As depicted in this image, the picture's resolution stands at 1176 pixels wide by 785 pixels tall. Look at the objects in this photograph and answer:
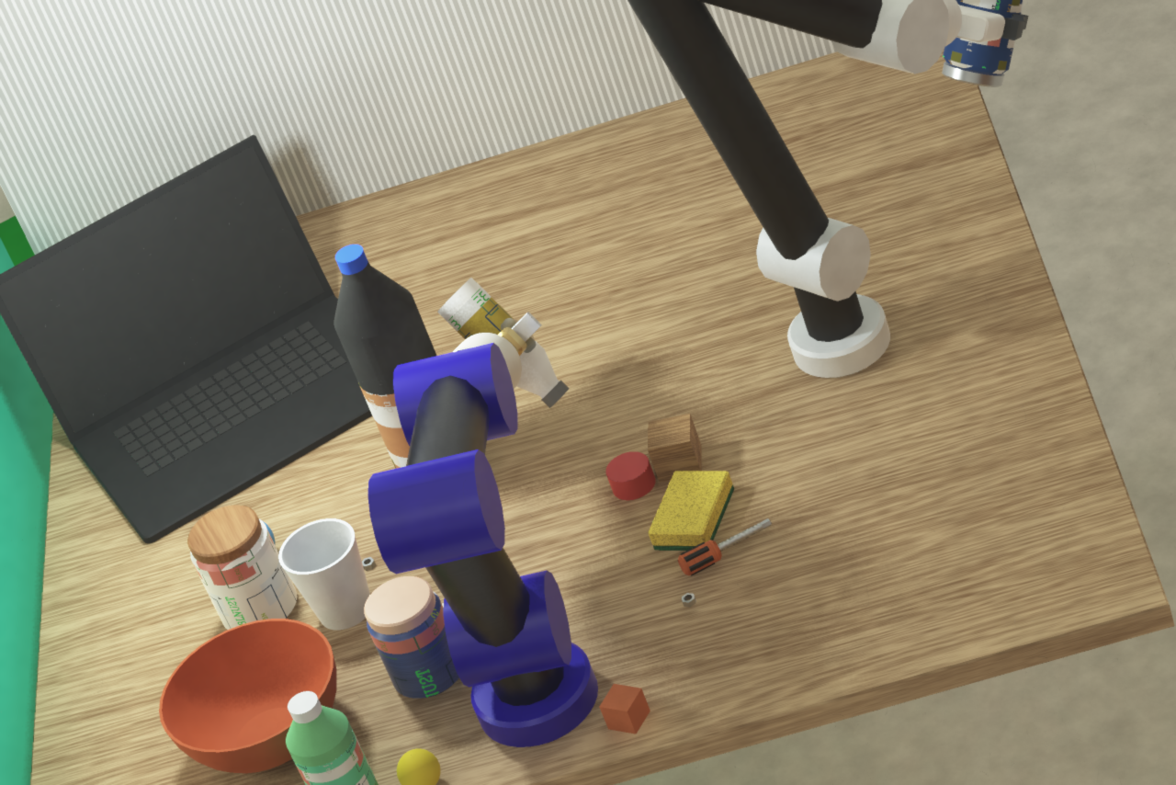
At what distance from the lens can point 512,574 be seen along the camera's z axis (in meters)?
3.031

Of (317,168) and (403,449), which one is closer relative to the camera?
(403,449)

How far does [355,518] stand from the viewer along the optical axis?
3.498 meters

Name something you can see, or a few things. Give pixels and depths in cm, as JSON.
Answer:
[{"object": "cube", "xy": [625, 709], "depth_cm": 309.8}, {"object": "screwdriver", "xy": [713, 551], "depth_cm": 325.7}]

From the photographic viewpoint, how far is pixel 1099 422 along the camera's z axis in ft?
10.720

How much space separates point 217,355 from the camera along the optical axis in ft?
12.408

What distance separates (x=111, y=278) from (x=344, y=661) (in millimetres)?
638

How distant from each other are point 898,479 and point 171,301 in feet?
3.087

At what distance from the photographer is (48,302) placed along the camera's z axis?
3.689 metres

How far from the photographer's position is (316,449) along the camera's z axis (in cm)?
361.4

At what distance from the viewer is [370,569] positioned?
342.3 centimetres

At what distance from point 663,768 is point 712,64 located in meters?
0.689

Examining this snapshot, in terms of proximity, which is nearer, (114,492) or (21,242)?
(114,492)

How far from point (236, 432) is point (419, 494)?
800mm

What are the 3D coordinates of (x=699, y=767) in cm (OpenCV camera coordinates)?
(14.4, 48.4, 416.8)

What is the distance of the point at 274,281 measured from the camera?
12.423 ft

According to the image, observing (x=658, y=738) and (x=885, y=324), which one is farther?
(x=885, y=324)

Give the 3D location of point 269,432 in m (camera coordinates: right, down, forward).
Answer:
(-0.360, 0.045, 3.644)
